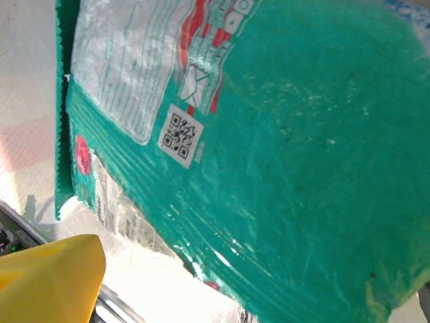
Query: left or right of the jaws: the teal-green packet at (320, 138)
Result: Easy: right.
